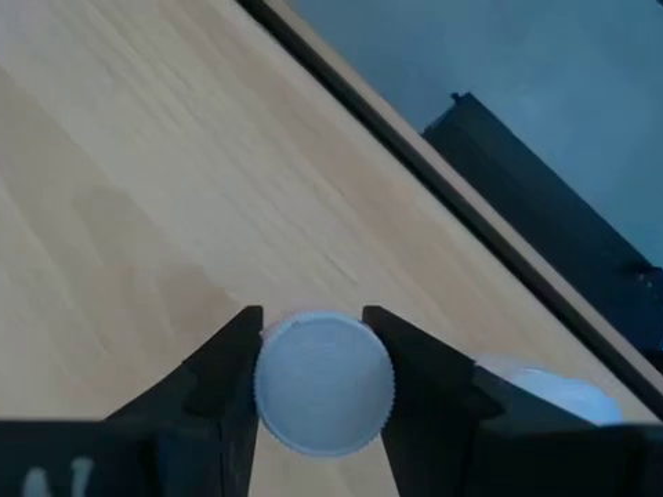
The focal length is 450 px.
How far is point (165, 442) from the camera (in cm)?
3.7
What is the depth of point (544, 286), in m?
0.211
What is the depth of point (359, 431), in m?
0.084
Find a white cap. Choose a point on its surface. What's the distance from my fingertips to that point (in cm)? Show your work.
Where the fingertips would meet: pixel (311, 322), depth: about 10.9 cm
White cap: pixel (322, 373), depth: about 8.4 cm
Ahead = object depth - fingertip depth = 8.4 - 10.9 = -2.5 cm
Right of the fingertips: about 0.0 cm
Down from the fingertips: about 0.5 cm
Straight-line distance = sqrt(ahead^2 + right^2 + down^2) = sqrt((-2.5)^2 + 0.0^2 + 0.5^2) = 2.5 cm
